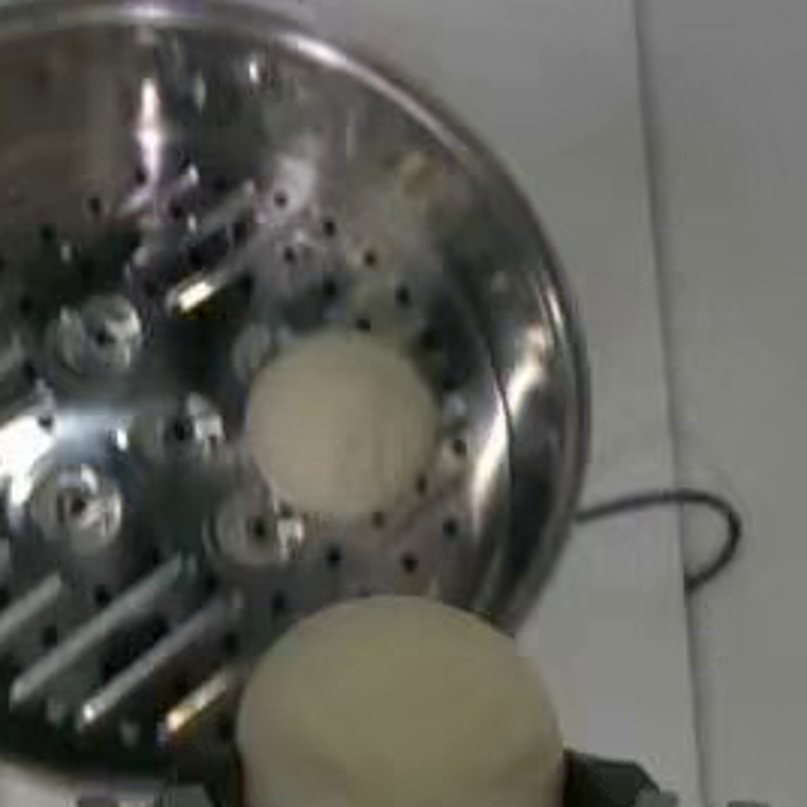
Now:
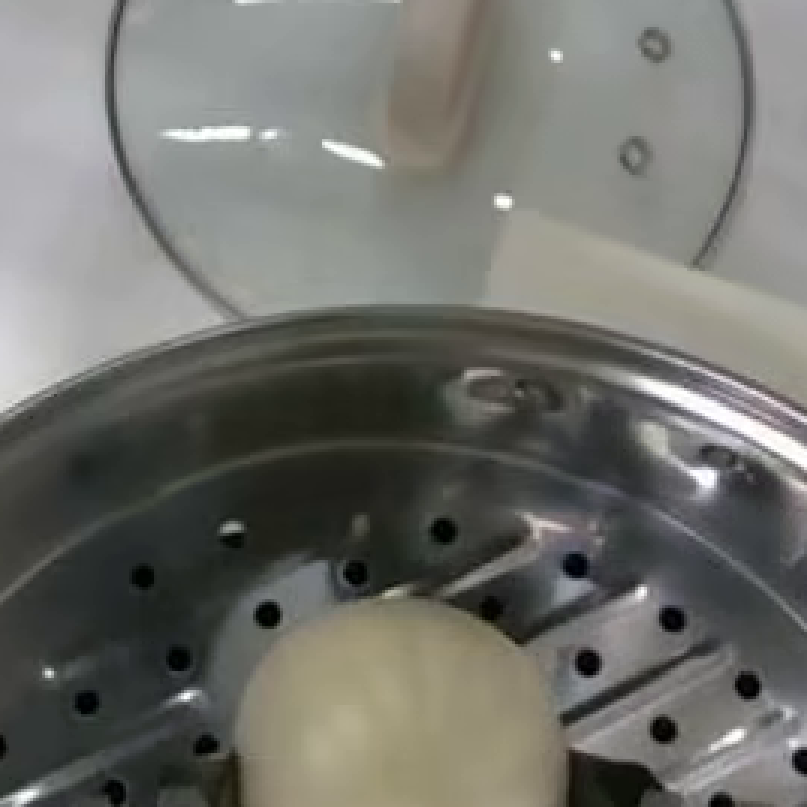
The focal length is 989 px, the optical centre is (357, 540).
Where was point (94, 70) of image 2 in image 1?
out of view
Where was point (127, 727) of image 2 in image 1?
out of view
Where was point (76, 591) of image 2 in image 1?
out of view
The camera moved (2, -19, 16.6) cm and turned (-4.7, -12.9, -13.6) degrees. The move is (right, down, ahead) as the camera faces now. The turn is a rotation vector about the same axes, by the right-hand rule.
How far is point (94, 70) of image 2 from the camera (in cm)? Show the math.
Match in image 1: out of view, so can't triangulate
Depth ≈ 43.7 cm
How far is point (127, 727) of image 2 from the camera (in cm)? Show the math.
Match in image 1: out of view, so can't triangulate
Depth ≈ 24.8 cm
